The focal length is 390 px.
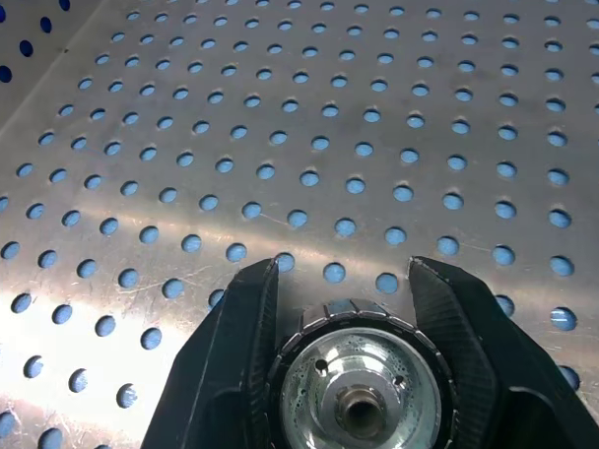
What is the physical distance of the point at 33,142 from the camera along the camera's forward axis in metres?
0.151

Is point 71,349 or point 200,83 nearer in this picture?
point 71,349

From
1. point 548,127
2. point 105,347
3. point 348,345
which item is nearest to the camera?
point 348,345

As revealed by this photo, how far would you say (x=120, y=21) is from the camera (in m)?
0.186

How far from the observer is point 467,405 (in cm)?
6.7

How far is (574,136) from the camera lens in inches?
5.26

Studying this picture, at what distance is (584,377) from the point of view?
0.097 metres

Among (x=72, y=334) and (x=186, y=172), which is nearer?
(x=72, y=334)

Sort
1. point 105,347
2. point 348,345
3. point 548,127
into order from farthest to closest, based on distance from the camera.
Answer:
point 548,127 > point 105,347 > point 348,345

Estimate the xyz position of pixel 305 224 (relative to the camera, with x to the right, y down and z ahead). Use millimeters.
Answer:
(2, 0, 124)

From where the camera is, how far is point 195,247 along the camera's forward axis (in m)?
0.123

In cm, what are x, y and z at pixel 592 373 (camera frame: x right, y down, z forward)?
(7.5, 3.8, 9.8)

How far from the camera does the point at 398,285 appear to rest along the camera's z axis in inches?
4.43

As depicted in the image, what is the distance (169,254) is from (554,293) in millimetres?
114

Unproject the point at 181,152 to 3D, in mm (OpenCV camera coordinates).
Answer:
(-43, -27, 143)

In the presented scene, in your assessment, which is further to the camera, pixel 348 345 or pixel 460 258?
pixel 460 258

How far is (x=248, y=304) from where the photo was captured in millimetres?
76

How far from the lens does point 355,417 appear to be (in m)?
0.071

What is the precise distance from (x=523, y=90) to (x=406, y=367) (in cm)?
12.4

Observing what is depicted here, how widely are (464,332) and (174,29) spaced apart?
0.179 metres

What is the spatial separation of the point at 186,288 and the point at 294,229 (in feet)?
0.122

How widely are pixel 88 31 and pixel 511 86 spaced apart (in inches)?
7.52

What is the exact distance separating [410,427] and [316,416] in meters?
0.018
